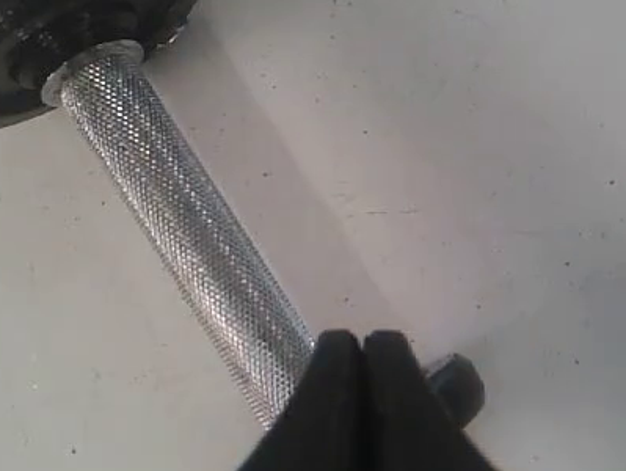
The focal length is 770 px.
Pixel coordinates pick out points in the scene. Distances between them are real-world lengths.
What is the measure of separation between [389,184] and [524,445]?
0.319 feet

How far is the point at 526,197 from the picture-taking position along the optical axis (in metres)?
0.265

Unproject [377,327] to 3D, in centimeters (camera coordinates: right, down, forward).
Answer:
(2.2, 3.1, 26.4)

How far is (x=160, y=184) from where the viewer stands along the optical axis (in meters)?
0.225

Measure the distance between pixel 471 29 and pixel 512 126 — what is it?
0.038 m

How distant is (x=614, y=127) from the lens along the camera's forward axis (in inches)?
10.40

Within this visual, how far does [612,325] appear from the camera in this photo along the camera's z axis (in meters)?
0.262

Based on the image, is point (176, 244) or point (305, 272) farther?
point (305, 272)

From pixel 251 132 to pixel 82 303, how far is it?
8.4 centimetres

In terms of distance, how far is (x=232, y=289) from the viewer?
8.66 inches

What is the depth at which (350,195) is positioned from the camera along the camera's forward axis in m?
0.269

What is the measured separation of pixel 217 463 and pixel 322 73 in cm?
14.0

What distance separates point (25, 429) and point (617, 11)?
0.252 metres

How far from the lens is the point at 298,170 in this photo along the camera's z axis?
0.894 ft

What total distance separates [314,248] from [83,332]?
8.5 centimetres

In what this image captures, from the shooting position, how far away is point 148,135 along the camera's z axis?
0.225 m

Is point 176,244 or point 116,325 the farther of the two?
point 116,325

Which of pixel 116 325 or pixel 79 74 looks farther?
pixel 116 325

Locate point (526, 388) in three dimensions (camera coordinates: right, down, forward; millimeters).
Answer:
(72, 51, 260)

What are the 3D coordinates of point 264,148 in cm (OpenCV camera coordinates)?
(-1.7, -3.1, 27.4)

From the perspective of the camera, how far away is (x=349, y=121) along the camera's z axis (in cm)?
27.1
